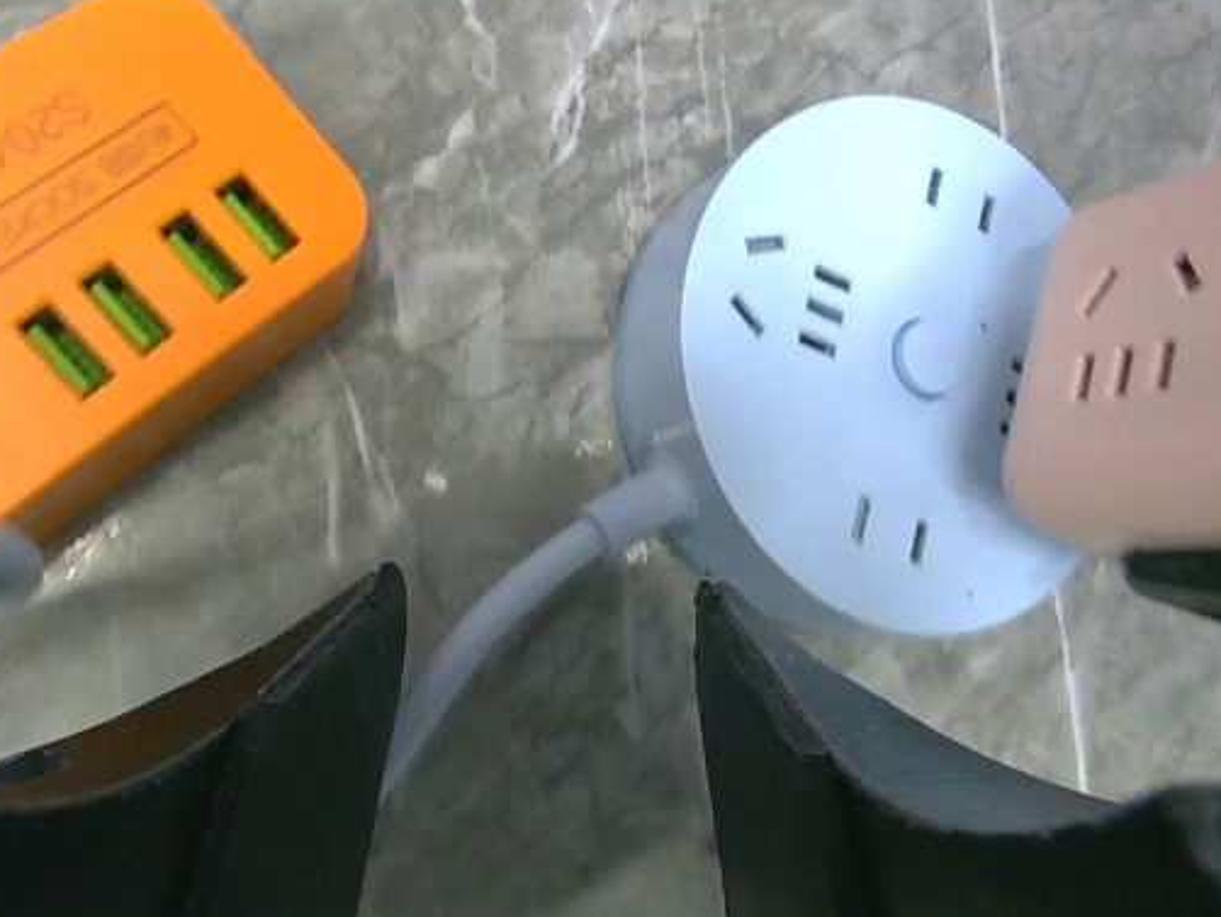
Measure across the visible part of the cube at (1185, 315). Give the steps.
Actual size ≈ 5.5 cm
Opposite edges: (1185, 173), (1185, 548)
Apparent size = 548 − 173 = 375 px
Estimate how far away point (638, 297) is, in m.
0.177
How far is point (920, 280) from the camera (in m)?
0.173
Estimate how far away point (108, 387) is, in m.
0.124
